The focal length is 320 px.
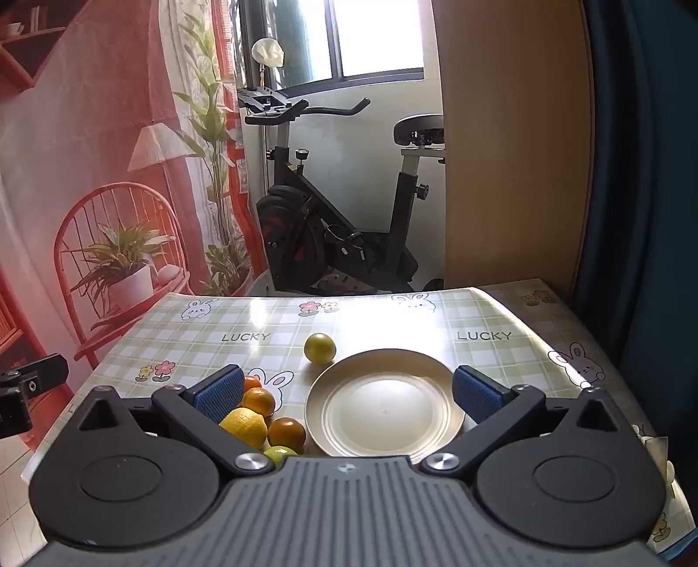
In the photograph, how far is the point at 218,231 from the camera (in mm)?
1108

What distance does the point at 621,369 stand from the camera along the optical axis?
37.1 centimetres

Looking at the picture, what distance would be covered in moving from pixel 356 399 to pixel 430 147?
0.84 meters

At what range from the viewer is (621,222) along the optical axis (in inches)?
15.90

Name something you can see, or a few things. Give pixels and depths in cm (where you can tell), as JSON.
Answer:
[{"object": "exercise bike", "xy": [332, 227]}, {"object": "lime", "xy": [279, 454]}, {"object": "lemon", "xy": [244, 426], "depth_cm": 32.7}, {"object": "bare plate", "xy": [384, 404], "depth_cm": 39.3}, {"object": "checked worktop", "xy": [393, 319], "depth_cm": 56.0}, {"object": "green fruit", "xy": [319, 348], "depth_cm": 46.2}]

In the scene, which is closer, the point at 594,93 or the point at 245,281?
the point at 594,93

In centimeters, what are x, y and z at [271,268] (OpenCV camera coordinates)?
(-35.7, -9.5, 152.4)

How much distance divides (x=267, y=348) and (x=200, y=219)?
0.66m

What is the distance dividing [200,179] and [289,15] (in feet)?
3.93

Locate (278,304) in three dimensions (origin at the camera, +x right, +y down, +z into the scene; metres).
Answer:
(-0.137, 0.031, 0.646)

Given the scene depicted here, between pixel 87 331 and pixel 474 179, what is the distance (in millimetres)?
975

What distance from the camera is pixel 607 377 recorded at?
0.35 meters

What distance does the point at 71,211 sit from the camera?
55.2cm

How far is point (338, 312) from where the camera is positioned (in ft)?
1.96

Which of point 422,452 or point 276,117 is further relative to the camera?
point 276,117

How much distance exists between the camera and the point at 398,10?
41.60 inches

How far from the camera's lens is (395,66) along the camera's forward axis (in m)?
1.22

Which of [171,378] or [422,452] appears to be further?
[171,378]
